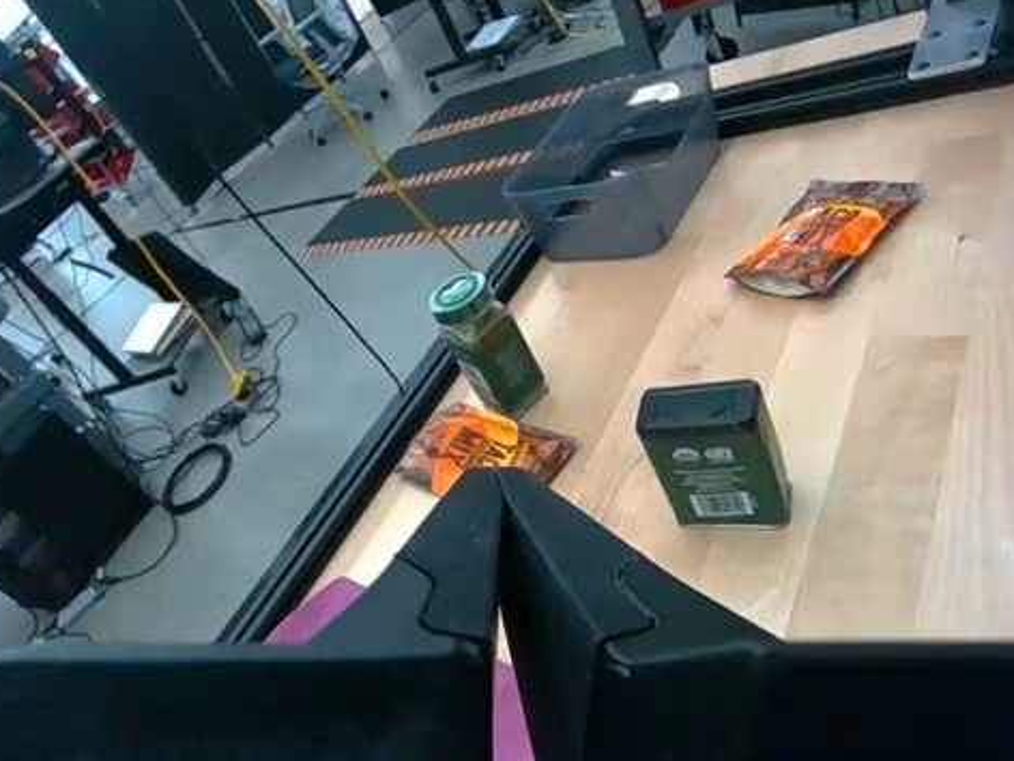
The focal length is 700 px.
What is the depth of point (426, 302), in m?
2.62
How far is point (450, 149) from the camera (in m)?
3.75
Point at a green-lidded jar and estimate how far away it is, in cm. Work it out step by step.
Pixel: (480, 327)
Endpoints: (451, 280), (525, 411)
Size in the image = sqrt((525 - 451)^2 + (411 - 280)^2) = 150 px
Physical size ≈ 11.4 cm
Depth = focal length * physical size / size in the image = 700 * 11.4 / 150 = 53.2 cm
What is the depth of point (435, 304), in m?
0.49
